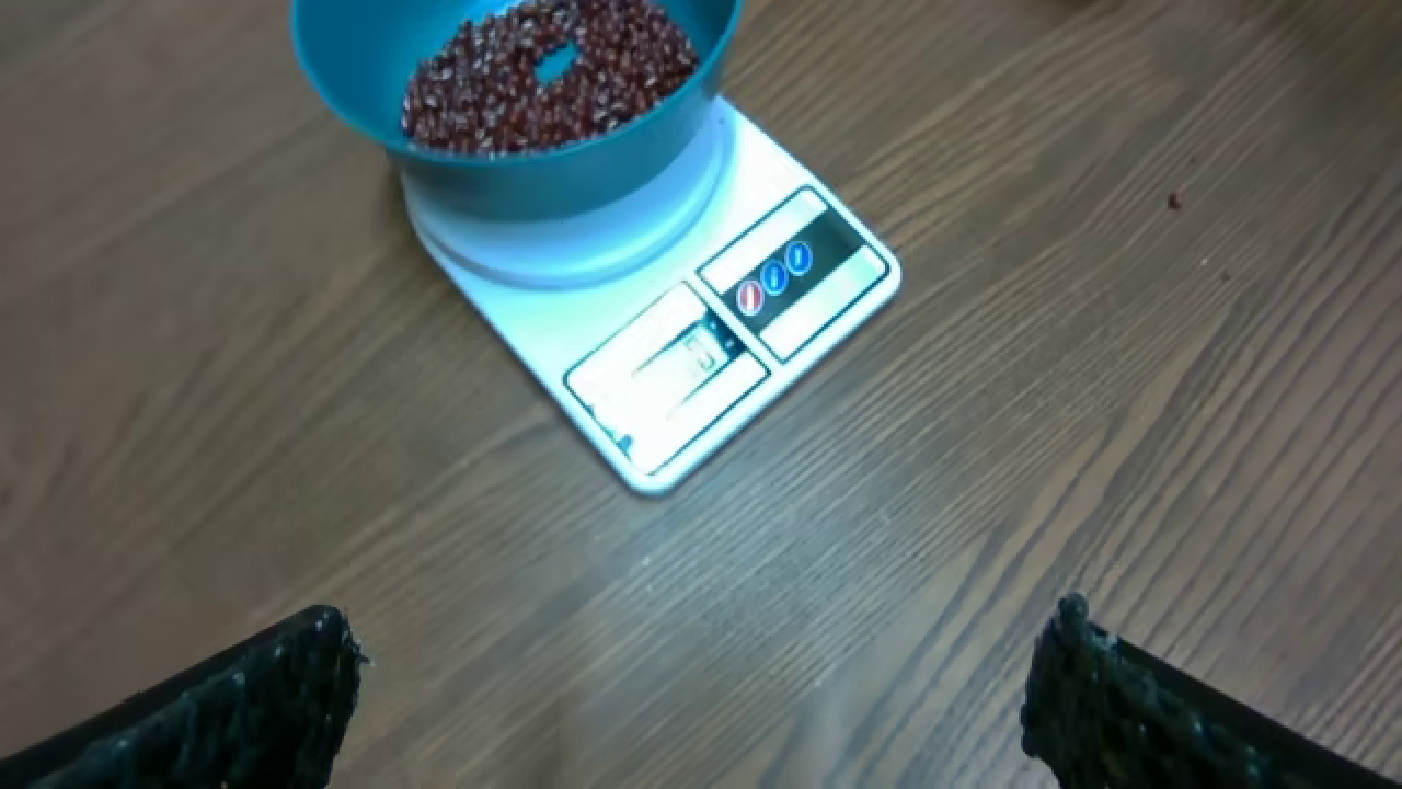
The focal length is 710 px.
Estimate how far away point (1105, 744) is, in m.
0.080
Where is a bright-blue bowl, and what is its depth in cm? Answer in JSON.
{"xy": [362, 40], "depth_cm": 28.9}
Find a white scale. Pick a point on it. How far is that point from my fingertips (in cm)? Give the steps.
Where the fingertips would meet: pixel (697, 648), depth ≈ 9.5 cm
White scale: pixel (669, 303), depth ≈ 30.2 cm
Forward = object depth − fingertip depth = 30.2 − 9.5 = 20.7 cm
Right of the fingertips ≈ -1.4 cm
Down from the fingertips ≈ -7.3 cm
Straight-line distance = √(forward² + right² + down²) = √(20.7² + (-1.4)² + (-7.3)²) = 22.0 cm
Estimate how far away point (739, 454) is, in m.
0.300
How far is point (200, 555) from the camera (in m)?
0.292
